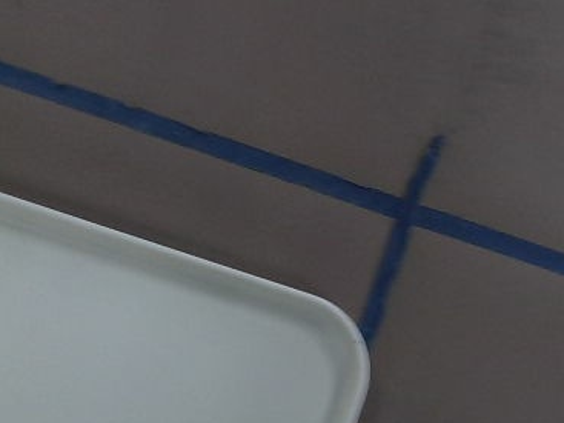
* **camera range to the surface at (218, 246):** 0.317 m
* **camera range to the surface at (547, 420):** 0.308 m
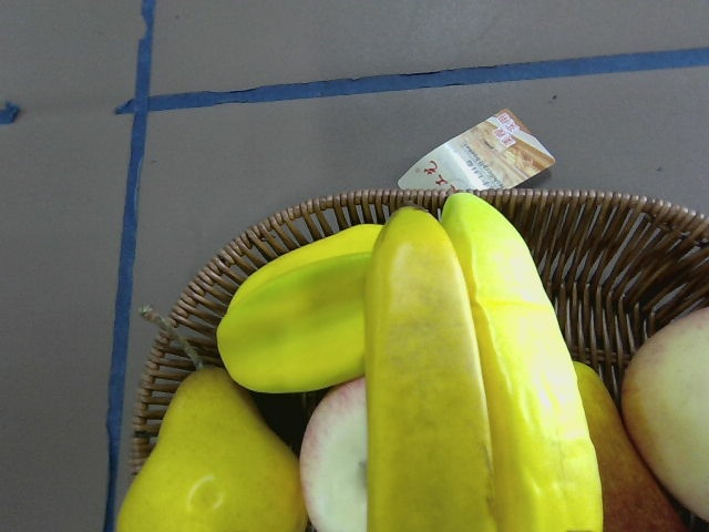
* **camera range to the surface at (164, 419):** 0.228 m
* **camera range to the surface at (300, 405):** 0.228 m
